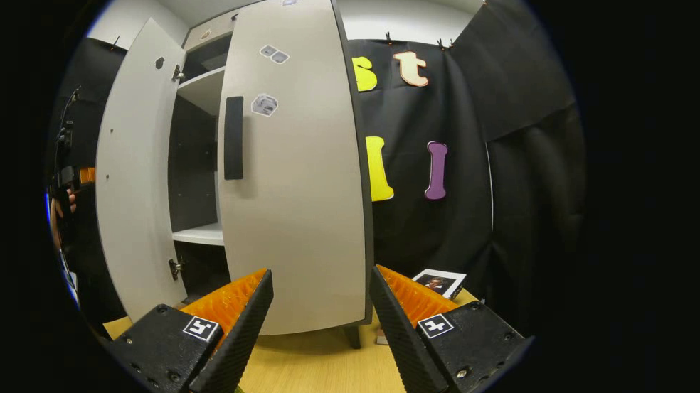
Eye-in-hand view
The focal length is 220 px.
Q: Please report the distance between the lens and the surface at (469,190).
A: 90.6 centimetres
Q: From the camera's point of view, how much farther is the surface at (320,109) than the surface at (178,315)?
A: 22.7 centimetres
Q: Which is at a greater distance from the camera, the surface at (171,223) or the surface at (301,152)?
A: the surface at (171,223)
